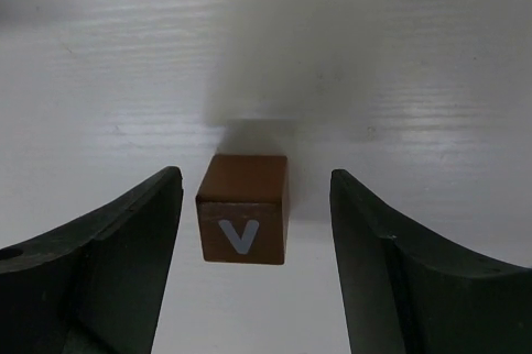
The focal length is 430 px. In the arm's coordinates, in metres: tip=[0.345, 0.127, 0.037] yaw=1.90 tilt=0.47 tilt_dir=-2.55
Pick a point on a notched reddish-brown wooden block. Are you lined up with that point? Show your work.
Notched reddish-brown wooden block: at (242, 196)
Going straight down, the gripper lands at: (253, 177)
Gap right in the image ≈ -0.001 m
Gap up in the image ≈ 0.001 m
Image right, in the arm's axes = (cos(yaw), sin(yaw)) = (cos(1.90), sin(1.90)) = (-0.323, 0.946)
Image up, in the arm's axes = (-sin(yaw), cos(yaw)) = (-0.946, -0.323)
Move = gap right × image right + gap up × image up = -0.001 × (-0.323, 0.946) + 0.001 × (-0.946, -0.323) = (-0.001, -0.001) m
Target = tip + move = (0.345, 0.127) + (-0.001, -0.001) = (0.344, 0.126) m
Distance to move = √((-0.001)² + (-0.001)²) = 0.001 m
Lined up (within 0.02 m)? 0.001 < 0.02, so yes
